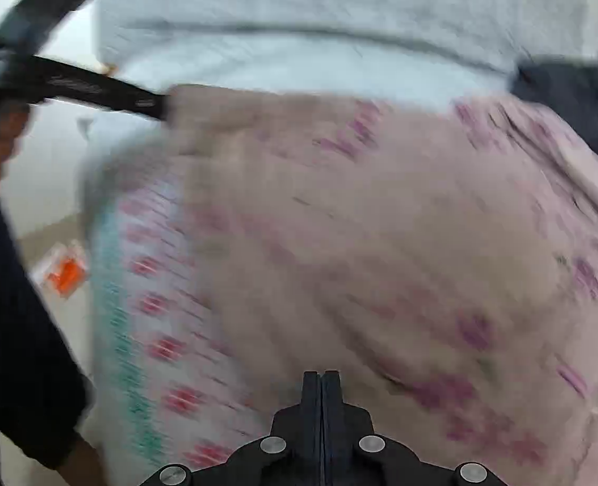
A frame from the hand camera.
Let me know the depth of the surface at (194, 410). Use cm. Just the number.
12.6
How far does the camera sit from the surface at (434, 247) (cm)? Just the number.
17.8
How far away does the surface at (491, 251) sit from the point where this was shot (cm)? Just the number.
18.2
